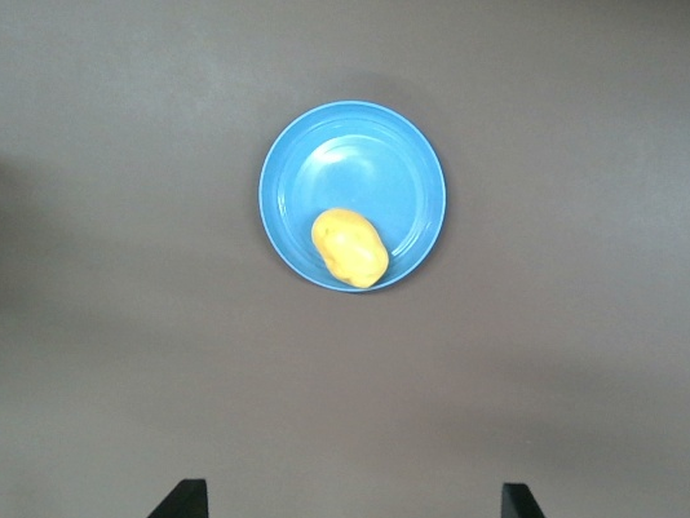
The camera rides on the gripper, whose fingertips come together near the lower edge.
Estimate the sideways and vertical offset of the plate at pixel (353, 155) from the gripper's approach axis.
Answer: Left by 2.7 cm; up by 18.4 cm
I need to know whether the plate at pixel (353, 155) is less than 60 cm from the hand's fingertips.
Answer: Yes
